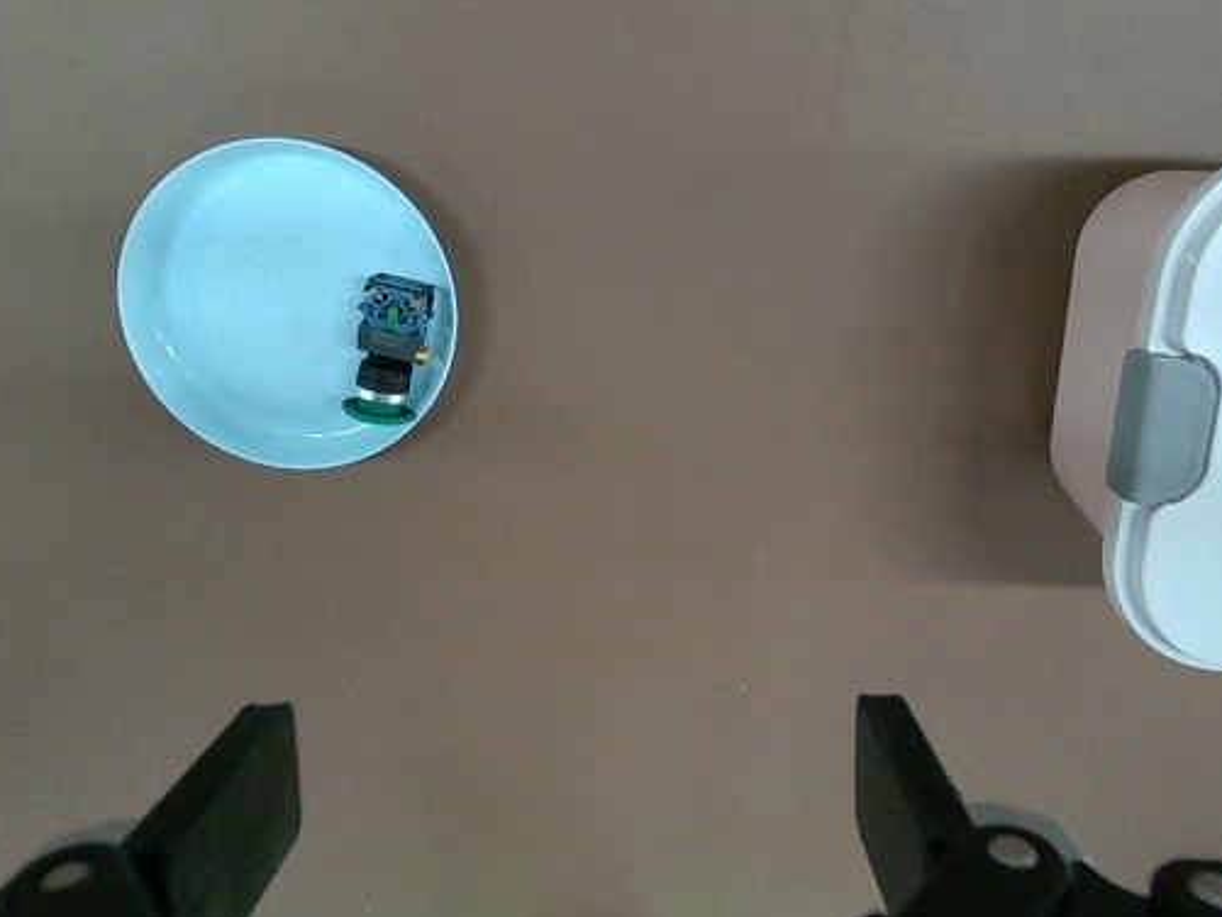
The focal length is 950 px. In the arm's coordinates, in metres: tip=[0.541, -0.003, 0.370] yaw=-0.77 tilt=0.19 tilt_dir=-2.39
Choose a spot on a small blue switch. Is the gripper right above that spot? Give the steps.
Small blue switch: pixel (393, 349)
Going straight down, the gripper lands at: (628, 280)
Gap right in the picture ≈ -0.127 m
Gap up in the picture ≈ -0.031 m
Picture right, in the arm's axes = (cos(yaw), sin(yaw)) = (cos(-0.77), sin(-0.77)) = (0.718, -0.696)
Picture up, in the arm's axes = (-sin(yaw), cos(yaw)) = (0.696, 0.718)
Move = gap right × picture right + gap up × picture up = -0.127 × (0.718, -0.696) + (-0.031) × (0.696, 0.718) = (-0.113, 0.066) m
Target = tip + move = (0.541, -0.003) + (-0.113, 0.066) = (0.428, 0.063) m
Length of the move = √((-0.113)² + 0.066²) = 0.131 m
Lined up (within 0.02 m)? 0.131 ≥ 0.02, so no
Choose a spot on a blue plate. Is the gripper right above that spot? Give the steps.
Blue plate: pixel (247, 310)
Going straight down, the gripper lands at: (628, 280)
Gap right in the picture ≈ -0.216 m
Gap up in the picture ≈ -0.014 m
Picture right, in the arm's axes = (cos(yaw), sin(yaw)) = (cos(-0.77), sin(-0.77)) = (0.718, -0.696)
Picture up, in the arm's axes = (-sin(yaw), cos(yaw)) = (0.696, 0.718)
Move = gap right × picture right + gap up × picture up = -0.216 × (0.718, -0.696) + (-0.014) × (0.696, 0.718) = (-0.165, 0.140) m
Target = tip + move = (0.541, -0.003) + (-0.165, 0.140) = (0.376, 0.137) m
Length of the move = √((-0.165)² + 0.140²) = 0.216 m
Lined up (within 0.02 m)? 0.216 ≥ 0.02, so no
